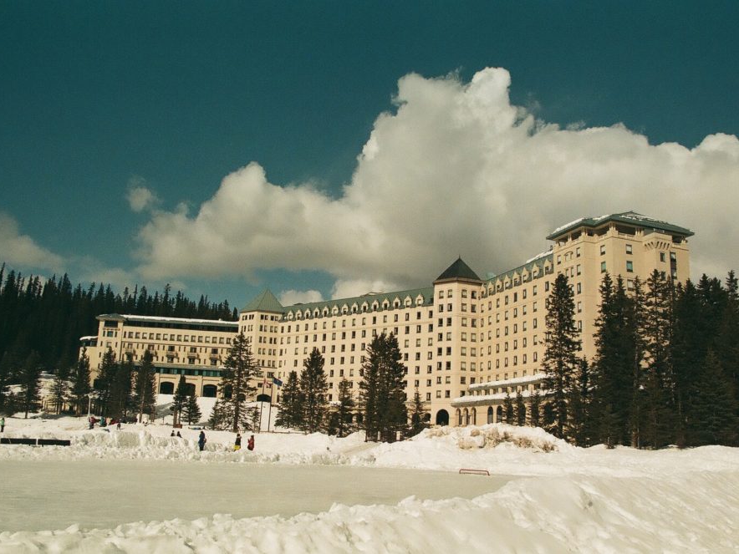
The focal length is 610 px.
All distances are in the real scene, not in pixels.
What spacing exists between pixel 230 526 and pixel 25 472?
908 inches

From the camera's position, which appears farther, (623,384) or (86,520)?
(623,384)

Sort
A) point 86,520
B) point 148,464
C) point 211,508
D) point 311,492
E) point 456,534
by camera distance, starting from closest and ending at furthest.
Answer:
point 456,534, point 86,520, point 211,508, point 311,492, point 148,464

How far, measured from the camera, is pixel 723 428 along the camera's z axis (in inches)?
2315

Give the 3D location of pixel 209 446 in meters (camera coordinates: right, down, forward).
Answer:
(-15.50, 16.45, 59.71)

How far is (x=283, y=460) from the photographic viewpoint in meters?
52.2

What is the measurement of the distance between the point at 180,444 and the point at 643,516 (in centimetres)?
4704

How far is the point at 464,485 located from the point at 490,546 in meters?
21.1

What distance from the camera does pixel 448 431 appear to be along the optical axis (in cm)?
6914

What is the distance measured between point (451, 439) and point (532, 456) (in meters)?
12.2

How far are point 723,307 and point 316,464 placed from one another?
5549cm

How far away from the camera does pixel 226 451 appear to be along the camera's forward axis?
5421cm

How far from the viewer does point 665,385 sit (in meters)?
69.6

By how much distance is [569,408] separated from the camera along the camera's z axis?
245 ft

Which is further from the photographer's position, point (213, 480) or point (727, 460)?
point (727, 460)

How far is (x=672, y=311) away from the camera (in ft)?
238

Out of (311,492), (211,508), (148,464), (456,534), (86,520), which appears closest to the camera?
(456,534)

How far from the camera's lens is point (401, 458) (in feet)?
192

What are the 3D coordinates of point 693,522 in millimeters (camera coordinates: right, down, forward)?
(10592, 8033, 19800)

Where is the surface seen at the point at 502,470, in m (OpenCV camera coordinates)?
(10.83, 15.84, 49.79)

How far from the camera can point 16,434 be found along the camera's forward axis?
68.8 meters

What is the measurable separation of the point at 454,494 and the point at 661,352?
2158 inches

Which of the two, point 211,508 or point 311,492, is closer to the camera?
point 211,508
